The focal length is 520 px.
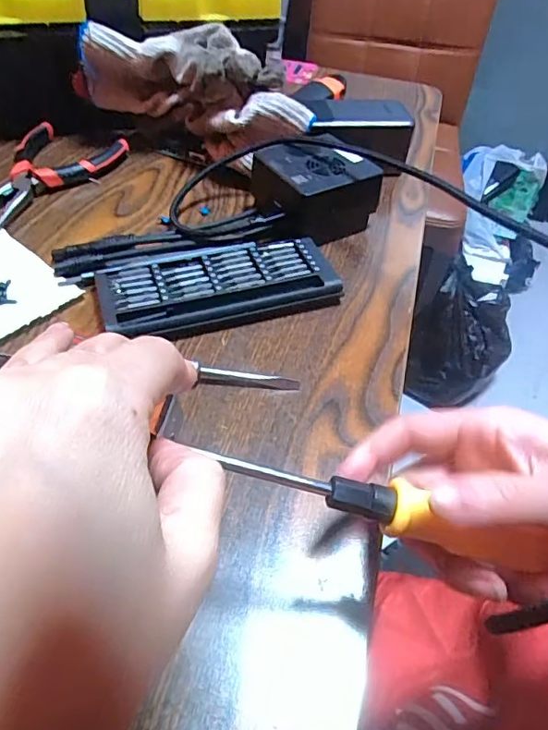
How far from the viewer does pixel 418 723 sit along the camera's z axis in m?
0.318

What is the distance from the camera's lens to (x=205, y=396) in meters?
0.298

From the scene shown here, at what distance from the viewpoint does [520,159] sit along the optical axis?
1.468 meters

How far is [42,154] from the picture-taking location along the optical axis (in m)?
0.459

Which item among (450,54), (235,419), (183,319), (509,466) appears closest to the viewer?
(509,466)

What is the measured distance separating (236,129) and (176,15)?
0.403 ft

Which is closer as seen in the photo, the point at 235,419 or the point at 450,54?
the point at 235,419

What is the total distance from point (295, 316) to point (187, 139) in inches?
9.23

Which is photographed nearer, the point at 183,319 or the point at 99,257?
the point at 183,319

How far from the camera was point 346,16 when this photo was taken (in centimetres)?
111.0

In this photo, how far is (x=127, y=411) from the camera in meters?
0.112

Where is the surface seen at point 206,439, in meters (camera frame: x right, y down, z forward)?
(-0.036, 0.040, 0.280)

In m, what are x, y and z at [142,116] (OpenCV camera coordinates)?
(-0.120, -0.227, 0.469)

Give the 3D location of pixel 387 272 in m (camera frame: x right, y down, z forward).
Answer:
(0.085, -0.069, 0.384)

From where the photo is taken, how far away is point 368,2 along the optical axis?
1093 millimetres

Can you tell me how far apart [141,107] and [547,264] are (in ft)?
4.591

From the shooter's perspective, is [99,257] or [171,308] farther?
[99,257]

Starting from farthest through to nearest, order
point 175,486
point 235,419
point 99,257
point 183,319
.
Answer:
point 99,257, point 183,319, point 235,419, point 175,486

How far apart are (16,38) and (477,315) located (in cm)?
99.0

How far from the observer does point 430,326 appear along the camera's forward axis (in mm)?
1153

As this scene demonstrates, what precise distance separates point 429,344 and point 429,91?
63.7cm

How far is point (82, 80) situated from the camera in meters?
0.448

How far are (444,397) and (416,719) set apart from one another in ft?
3.104
